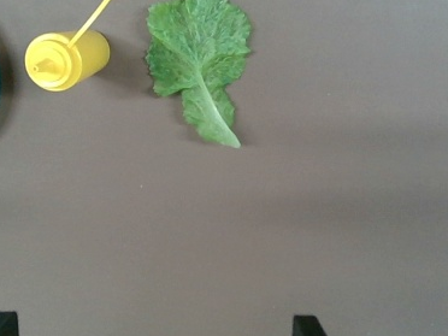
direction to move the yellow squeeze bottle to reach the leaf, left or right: right
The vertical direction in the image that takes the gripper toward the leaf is up.
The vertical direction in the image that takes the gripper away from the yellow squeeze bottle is down.
